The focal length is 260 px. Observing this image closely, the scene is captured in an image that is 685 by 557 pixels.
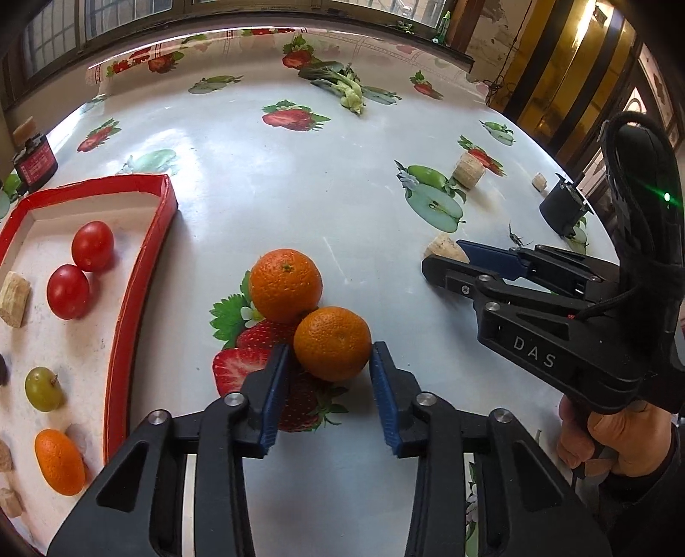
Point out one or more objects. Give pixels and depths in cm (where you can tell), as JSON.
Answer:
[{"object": "red-rimmed tray", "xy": [141, 266], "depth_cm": 10.8}, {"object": "green grape", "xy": [43, 389]}, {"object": "black container", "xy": [561, 208]}]

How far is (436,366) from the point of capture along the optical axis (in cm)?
13.7

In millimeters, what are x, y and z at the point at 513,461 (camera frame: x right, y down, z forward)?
(49, 47, 44)

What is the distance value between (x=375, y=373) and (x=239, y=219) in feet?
0.417

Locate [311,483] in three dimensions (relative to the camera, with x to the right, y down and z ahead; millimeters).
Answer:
(-8, 94, 96)

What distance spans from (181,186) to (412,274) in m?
0.183

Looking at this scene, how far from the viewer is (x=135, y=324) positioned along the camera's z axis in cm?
10.3

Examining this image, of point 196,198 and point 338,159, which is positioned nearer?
point 196,198

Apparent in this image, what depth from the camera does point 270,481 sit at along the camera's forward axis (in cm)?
9.3

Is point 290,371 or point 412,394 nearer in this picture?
point 412,394

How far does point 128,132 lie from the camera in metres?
0.210

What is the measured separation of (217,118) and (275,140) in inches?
3.54

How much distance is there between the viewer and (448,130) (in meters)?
0.322

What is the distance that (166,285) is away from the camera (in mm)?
132

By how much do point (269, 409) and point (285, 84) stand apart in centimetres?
41.7

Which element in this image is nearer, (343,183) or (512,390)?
(512,390)

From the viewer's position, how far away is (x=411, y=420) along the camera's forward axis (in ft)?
0.233

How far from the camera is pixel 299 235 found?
16.6cm
